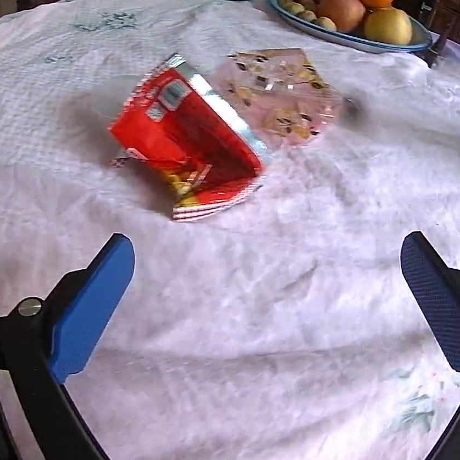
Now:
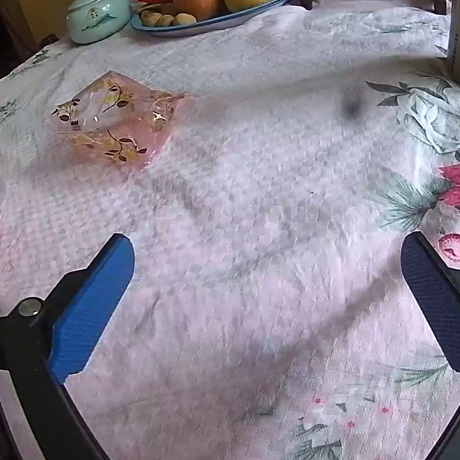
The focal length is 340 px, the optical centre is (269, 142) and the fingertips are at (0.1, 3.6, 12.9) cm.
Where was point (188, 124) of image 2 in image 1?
[339, 125]
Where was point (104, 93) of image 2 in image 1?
[298, 67]
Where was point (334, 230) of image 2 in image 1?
[450, 258]
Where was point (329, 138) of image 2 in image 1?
[449, 187]
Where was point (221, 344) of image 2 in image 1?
[359, 318]
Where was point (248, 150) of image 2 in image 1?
[391, 171]
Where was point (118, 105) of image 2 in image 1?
[312, 84]
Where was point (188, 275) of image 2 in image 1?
[340, 254]
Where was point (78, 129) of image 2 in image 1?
[259, 85]
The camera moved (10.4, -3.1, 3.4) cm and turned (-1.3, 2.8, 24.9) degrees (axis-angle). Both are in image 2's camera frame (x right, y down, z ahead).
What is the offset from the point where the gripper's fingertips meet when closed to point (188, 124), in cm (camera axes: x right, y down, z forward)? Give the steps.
Match in image 1: (339, 125)
Lens distortion: small
Corrected for the turn = (339, 125) rotated by (1.3, -2.8, -24.9) degrees = (307, 93)
Shift in x = 307 - 188 = 119 px
Pixels from centre = 307 - 269 = 38 px
Depth = (focal length * move right - pixels from centre * move ahead) / shift = (340 * 10.4 - 38 * 3.4) / 119 = (3536 - 129.2) / 119 = 3406.8 / 119 = 28.6 cm
Right of the camera ~ -7.0 cm
Down from the camera ~ -1.6 cm
Offset = (right, down, depth) - fingertips = (-7.0, -1.6, 28.6) - (0.1, 3.6, 12.9) = (-7.1, -5.2, 15.7) cm
Between the fingers? no
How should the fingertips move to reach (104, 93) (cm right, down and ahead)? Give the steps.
Match in image 1: (298, 67)
Lens distortion: too large to triangulate
Depth ~ 22.9 cm
Right of the camera ~ -12.3 cm
Down from the camera ~ -3.6 cm
Offset = (right, down, depth) - fingertips = (-12.3, -3.6, 22.9) - (0.1, 3.6, 12.9) = (-12.4, -7.2, 10.0) cm
Between the fingers? no
